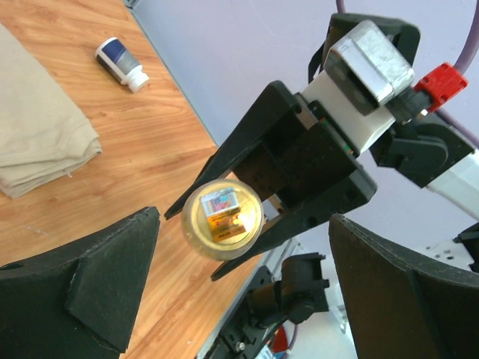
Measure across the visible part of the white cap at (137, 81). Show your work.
Physical size ≈ 3.8 cm
Edges: (130, 89), (145, 74)
Apparent size = √((145 − 130)² + (89 − 74)²) = 21 px
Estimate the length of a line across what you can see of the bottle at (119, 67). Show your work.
Physical size ≈ 4.9 cm
Edges: (112, 74), (132, 55)
Apparent size = √((132 − 112)² + (74 − 55)²) = 28 px
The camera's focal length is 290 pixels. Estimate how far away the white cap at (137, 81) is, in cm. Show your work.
Distance from the camera = focal length × physical size / apparent size = 290 × 3.8 / 21 = 52.5 cm
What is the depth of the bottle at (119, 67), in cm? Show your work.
Distance from the camera = focal length × physical size / apparent size = 290 × 4.9 / 28 = 50.8 cm
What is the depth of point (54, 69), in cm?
43.0
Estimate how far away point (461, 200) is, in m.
0.298
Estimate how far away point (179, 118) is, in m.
0.640
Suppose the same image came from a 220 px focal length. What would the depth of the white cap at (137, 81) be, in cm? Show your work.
Distance from the camera = focal length × physical size / apparent size = 220 × 3.8 / 21 = 39.8 cm
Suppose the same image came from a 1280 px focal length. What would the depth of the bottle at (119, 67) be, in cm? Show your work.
Distance from the camera = focal length × physical size / apparent size = 1280 × 4.9 / 28 = 224.0 cm
